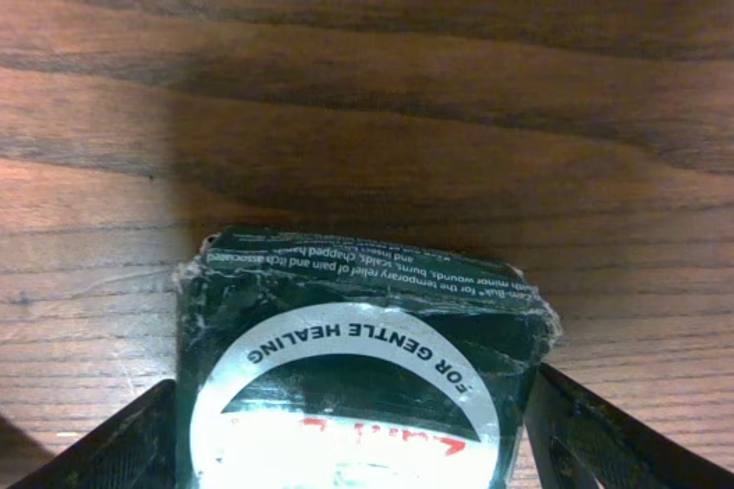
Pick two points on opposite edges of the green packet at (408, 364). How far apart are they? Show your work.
Actual span ≈ 6.0 cm
Opposite edges: (178, 364), (536, 364)
Apparent span = 536 - 178 = 358 px
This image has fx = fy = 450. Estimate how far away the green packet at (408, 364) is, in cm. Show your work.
Distance = focal length * actual span / apparent span = 450 * 6.0 / 358 = 7.5 cm
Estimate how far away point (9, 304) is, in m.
0.099
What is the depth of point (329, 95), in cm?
8.6
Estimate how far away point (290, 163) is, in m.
0.089
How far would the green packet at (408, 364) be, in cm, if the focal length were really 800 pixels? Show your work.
Distance = focal length * actual span / apparent span = 800 * 6.0 / 358 = 13.4 cm
